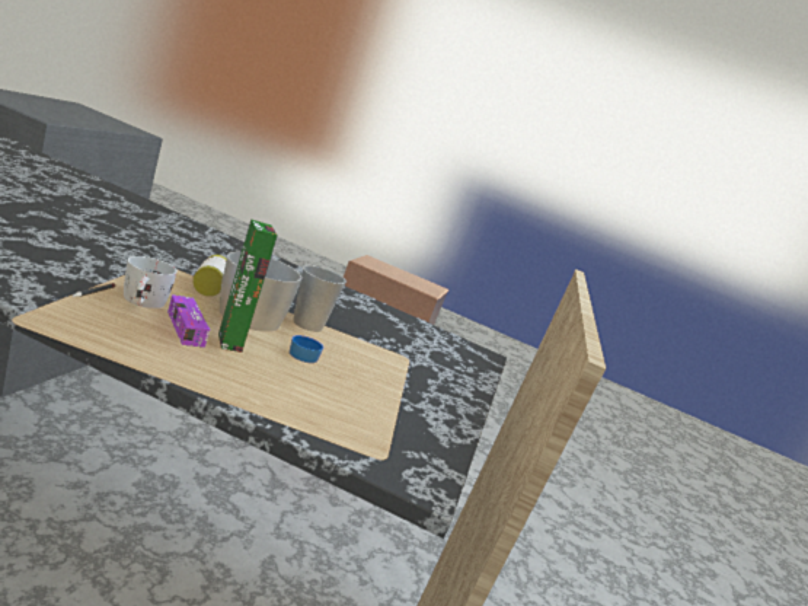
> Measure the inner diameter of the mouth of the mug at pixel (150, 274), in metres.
0.08
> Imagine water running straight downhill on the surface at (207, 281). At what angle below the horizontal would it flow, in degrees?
90
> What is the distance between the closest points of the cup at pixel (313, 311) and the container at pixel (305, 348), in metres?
0.10
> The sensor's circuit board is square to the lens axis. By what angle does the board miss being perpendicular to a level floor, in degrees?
15
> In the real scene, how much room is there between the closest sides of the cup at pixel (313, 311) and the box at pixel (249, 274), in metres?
0.16
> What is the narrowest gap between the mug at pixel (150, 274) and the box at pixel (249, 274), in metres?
0.11
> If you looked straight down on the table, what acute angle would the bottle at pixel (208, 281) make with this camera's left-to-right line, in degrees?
84
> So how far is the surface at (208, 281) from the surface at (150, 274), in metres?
0.17
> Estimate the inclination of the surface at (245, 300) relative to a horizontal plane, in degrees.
90
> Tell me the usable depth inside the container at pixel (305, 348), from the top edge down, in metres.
0.02
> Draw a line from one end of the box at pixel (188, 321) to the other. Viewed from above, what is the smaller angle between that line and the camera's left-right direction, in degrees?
60
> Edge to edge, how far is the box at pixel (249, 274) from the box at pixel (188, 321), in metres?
0.03
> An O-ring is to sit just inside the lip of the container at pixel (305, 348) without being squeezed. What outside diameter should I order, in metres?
0.05
